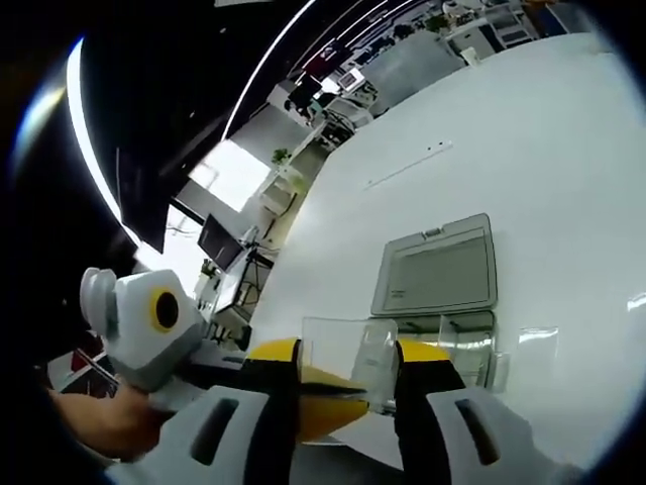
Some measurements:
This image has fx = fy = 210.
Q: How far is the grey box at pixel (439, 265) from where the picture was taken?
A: ~25 cm
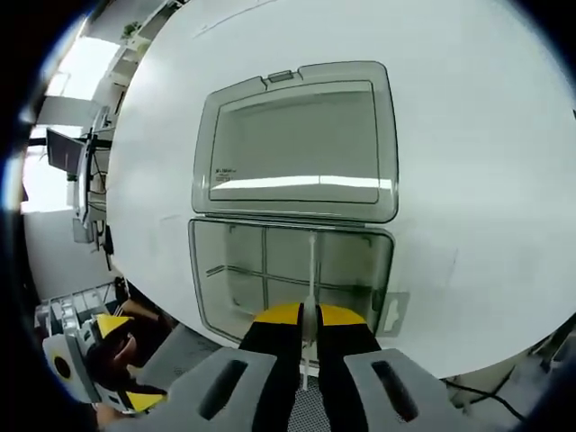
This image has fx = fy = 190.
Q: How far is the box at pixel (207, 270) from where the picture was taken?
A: ~17 cm
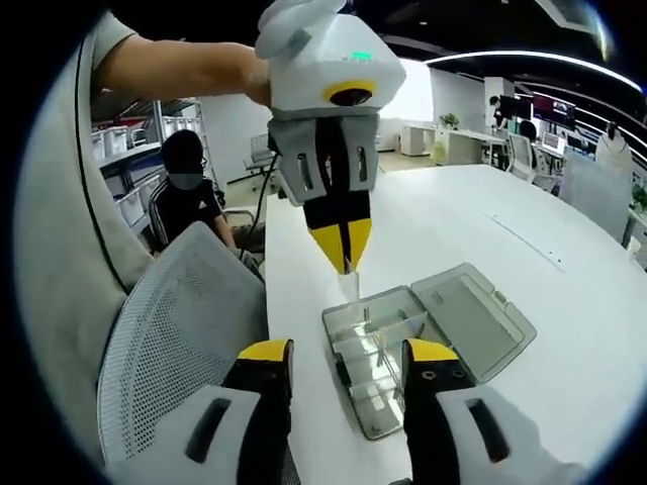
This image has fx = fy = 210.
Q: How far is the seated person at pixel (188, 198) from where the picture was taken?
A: ~83 cm
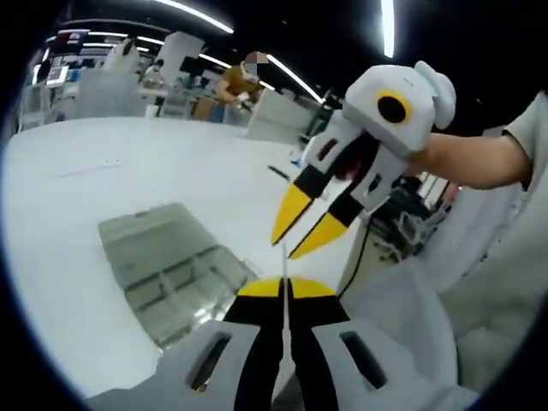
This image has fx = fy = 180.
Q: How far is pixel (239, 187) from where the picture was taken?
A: ~53 cm
